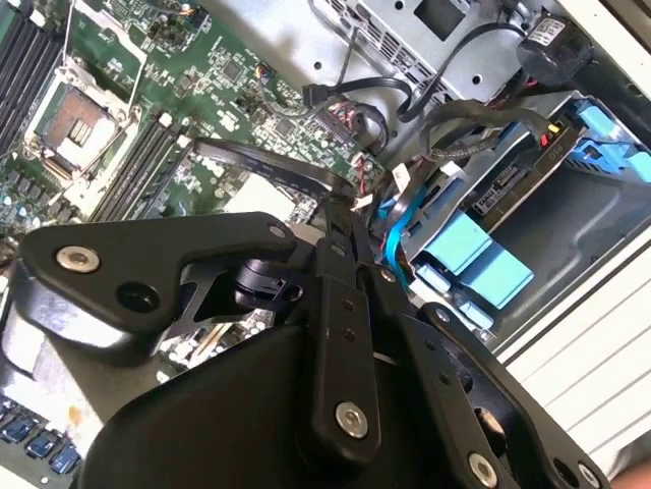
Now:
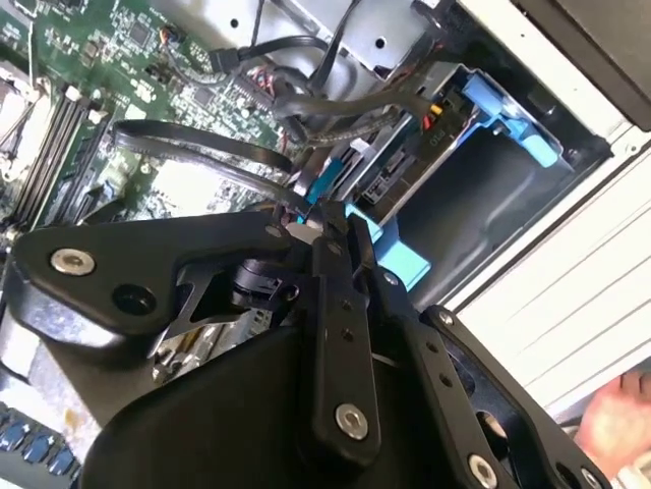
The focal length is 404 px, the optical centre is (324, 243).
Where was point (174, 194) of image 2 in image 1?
hidden
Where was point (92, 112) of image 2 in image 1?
[181, 137]
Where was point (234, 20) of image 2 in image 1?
[318, 63]
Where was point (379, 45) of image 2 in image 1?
[476, 81]
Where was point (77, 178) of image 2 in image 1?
[151, 200]
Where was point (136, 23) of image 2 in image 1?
[231, 62]
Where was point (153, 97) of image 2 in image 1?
[236, 126]
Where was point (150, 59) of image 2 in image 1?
[238, 93]
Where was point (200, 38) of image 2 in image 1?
[287, 76]
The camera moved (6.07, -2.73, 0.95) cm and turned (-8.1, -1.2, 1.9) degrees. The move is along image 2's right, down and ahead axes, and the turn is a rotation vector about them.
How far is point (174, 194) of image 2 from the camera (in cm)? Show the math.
In image 1: hidden, so can't triangulate
Depth: about 32.5 cm
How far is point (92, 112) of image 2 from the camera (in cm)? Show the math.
In image 1: (181, 137)
Lens distortion: small
Corrected for the turn = (181, 137) rotated by (8.1, 1.2, -1.9) degrees = (179, 79)
Parallax in x = 179 - 92 = 87 px
Pixels from centre = 179 - 324 = -145 px
Depth = (focal length * move right - pixels from centre * move ahead) / parallax = (404 * 6.07 - (-145) * 0.95) / 87 = (2452.28 - (-137.75)) / 87 = 2590.03 / 87 = 29.8 cm
